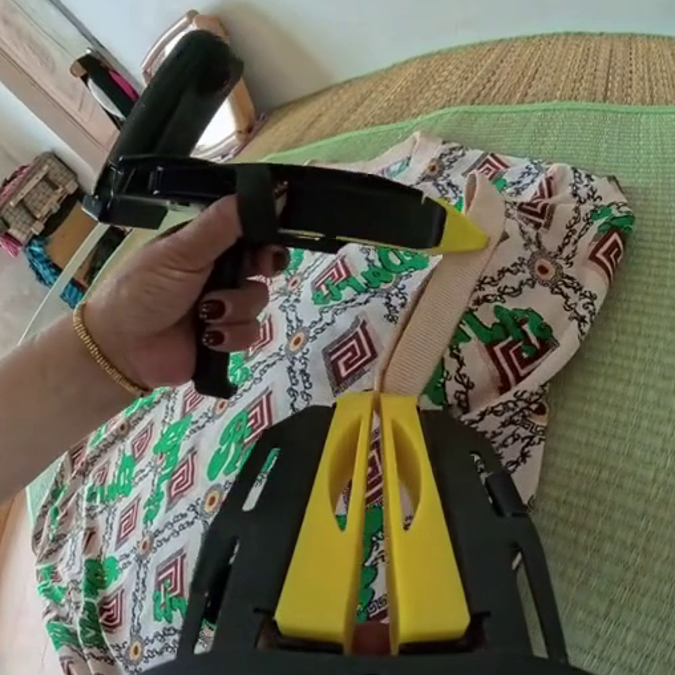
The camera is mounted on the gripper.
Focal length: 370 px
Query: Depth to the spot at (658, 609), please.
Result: 7.7 cm or so.
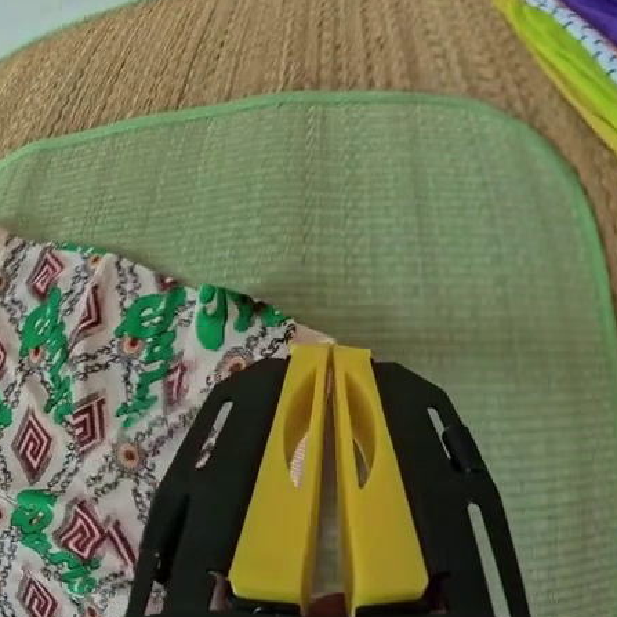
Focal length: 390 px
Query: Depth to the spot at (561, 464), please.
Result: 17.2 cm or so.
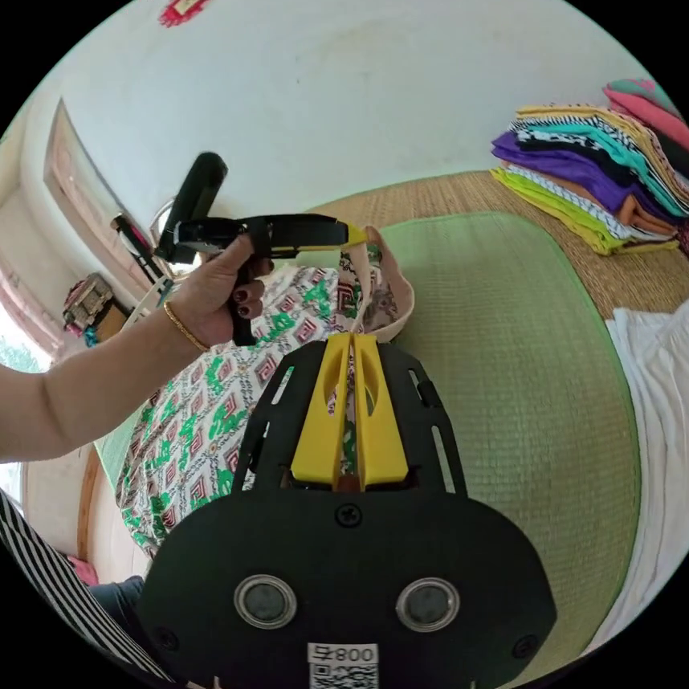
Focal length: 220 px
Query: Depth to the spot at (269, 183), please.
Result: 60.0 cm or so.
